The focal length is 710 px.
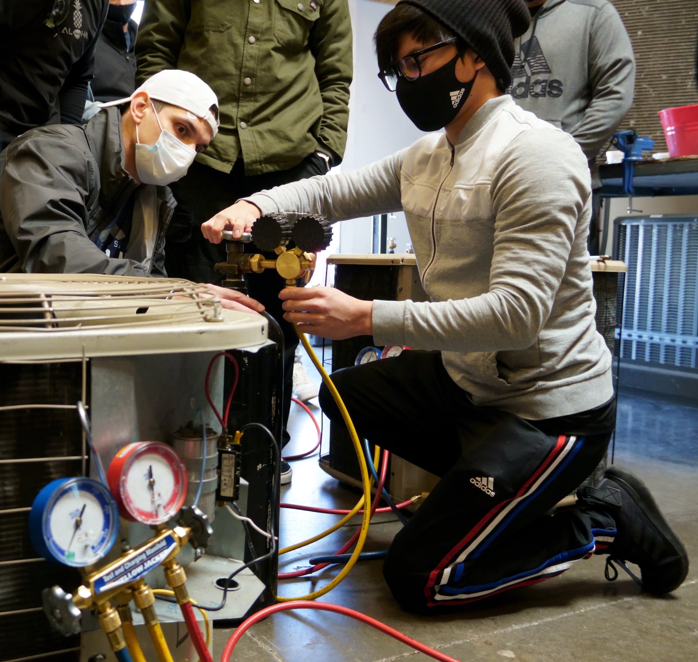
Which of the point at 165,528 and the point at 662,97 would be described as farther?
the point at 662,97

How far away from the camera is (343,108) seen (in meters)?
2.03

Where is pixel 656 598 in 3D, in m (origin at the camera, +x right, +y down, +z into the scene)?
(0.59, 0.52, 1.38)

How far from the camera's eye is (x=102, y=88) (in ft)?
7.20

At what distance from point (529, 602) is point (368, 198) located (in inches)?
34.7

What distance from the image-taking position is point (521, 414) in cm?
129

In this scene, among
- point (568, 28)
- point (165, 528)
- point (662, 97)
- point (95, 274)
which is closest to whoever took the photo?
point (165, 528)

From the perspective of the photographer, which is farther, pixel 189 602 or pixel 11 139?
pixel 11 139

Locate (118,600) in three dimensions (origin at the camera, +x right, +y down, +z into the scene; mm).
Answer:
(-225, 263, 695)

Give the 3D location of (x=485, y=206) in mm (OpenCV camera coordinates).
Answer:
(240, -219, 1252)

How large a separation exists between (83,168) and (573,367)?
1046 mm

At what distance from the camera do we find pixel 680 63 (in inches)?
156

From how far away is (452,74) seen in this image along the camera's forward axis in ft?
4.18

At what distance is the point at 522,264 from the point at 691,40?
352cm

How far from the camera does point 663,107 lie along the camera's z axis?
4043 mm

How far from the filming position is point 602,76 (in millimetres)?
2342

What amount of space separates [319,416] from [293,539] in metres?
1.37

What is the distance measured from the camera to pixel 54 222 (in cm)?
132

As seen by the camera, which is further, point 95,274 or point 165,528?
point 95,274

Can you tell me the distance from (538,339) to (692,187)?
2797 millimetres

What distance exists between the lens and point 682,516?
1.82 m

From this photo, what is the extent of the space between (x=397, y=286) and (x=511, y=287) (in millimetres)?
679

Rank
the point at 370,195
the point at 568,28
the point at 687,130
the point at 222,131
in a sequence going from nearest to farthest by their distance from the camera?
the point at 370,195
the point at 222,131
the point at 568,28
the point at 687,130
